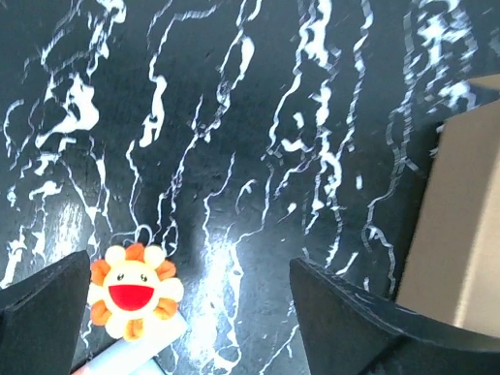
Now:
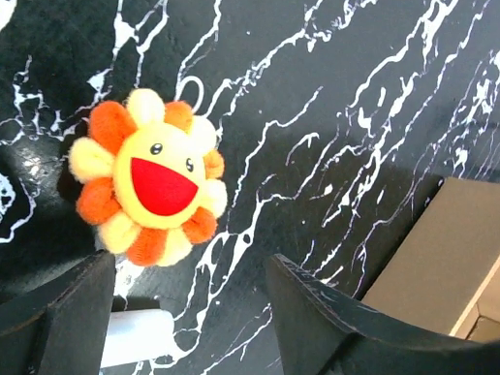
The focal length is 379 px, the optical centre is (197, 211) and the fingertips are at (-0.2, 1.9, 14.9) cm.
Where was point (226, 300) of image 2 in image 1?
[246, 318]
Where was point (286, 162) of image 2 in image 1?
[237, 211]
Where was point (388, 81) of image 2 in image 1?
[297, 107]
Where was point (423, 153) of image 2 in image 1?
[390, 122]
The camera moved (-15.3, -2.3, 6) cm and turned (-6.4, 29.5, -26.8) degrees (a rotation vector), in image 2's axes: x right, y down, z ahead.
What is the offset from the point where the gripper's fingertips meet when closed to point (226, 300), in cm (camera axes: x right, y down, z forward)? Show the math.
In image 1: (246, 318)
Lens distortion: small
With the camera's turn undone = (246, 318) rotated by (6.4, -29.5, 26.8) degrees = (2, 246)
Parallax in x = 2 - 226 = -224 px
Pixels from centre = 2 - 197 = -195 px
Depth = (focal length · move right - pixels from centre · move ahead) / parallax = (379 · (-15.3) - (-195) · 6) / (-224) = (-5798.7 - (-1170)) / (-224) = -4628.7 / (-224) = 20.7 cm
Right of the camera = (x - centre x) · depth / focal length = (226 - 197) · 20.7 / 379 = 1.6 cm
Down from the camera = (y - centre y) · depth / focal length = (300 - 211) · 20.7 / 379 = 4.9 cm
Offset = (right, down, depth) - fingertips = (1.6, 4.9, 20.7) - (-0.2, 1.9, 14.9) = (1.8, 3.0, 5.8) cm
Between the fingers? no
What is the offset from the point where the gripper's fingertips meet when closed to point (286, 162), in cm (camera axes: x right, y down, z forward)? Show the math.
In image 1: (237, 211)
Lens distortion: small
With the camera's turn undone = (237, 211) rotated by (6.4, -29.5, 26.8) degrees = (46, 139)
Parallax in x = 46 - 286 = -240 px
Pixels from centre = 46 - 197 = -151 px
Depth = (focal length · move right - pixels from centre · move ahead) / parallax = (379 · (-15.3) - (-151) · 6) / (-240) = (-5798.7 - (-906)) / (-240) = -4892.7 / (-240) = 20.4 cm
Right of the camera = (x - centre x) · depth / focal length = (286 - 197) · 20.4 / 379 = 4.8 cm
Down from the camera = (y - centre y) · depth / focal length = (162 - 211) · 20.4 / 379 = -2.6 cm
Offset = (right, down, depth) - fingertips = (4.8, -2.6, 20.4) - (-0.2, 1.9, 14.9) = (5.0, -4.5, 5.5) cm
Between the fingers? no
